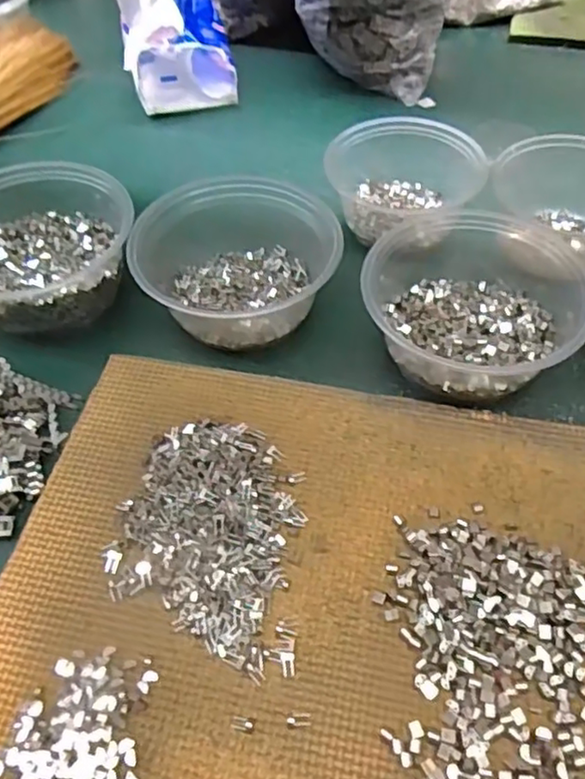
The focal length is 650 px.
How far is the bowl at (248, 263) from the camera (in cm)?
44.4
